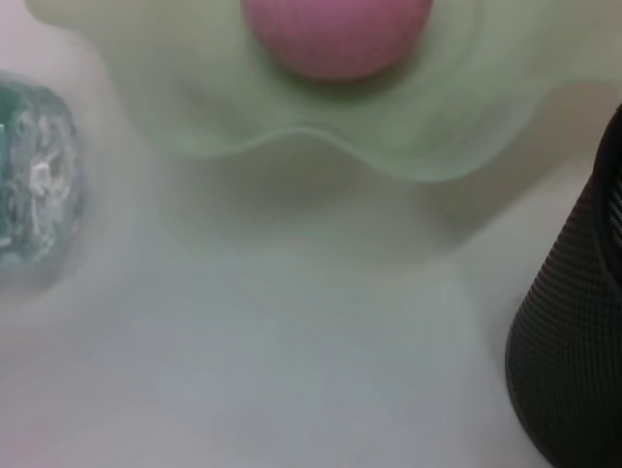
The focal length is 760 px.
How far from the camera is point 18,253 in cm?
23.1

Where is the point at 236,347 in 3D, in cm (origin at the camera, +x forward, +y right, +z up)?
(24.1, -2.4, -3.6)

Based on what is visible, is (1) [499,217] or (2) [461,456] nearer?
(2) [461,456]

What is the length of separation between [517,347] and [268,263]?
0.085m

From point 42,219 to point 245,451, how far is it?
94 millimetres

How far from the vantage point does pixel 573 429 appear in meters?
0.188

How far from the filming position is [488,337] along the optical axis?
23.8cm

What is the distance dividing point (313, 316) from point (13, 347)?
0.315 feet

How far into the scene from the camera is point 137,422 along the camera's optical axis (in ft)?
0.763

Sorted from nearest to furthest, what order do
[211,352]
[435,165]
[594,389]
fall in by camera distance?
[594,389] < [435,165] < [211,352]

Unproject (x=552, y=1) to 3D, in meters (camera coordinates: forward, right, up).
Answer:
(0.285, 0.090, 0.086)

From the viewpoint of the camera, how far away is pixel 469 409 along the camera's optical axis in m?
0.228

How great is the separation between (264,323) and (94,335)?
5.4 cm

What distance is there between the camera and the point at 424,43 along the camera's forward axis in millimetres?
287

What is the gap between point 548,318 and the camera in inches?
7.19

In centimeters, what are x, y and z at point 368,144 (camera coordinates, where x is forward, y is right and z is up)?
(26.9, 2.0, 3.2)

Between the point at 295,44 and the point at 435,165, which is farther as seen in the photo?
the point at 295,44

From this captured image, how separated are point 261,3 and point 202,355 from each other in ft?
0.382

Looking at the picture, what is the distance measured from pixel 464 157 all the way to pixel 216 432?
0.109 meters

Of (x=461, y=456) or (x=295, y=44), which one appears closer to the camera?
(x=461, y=456)

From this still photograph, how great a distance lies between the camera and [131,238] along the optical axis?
26.2cm

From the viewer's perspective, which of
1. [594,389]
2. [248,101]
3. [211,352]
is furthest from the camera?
[248,101]

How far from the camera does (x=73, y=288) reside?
254 mm
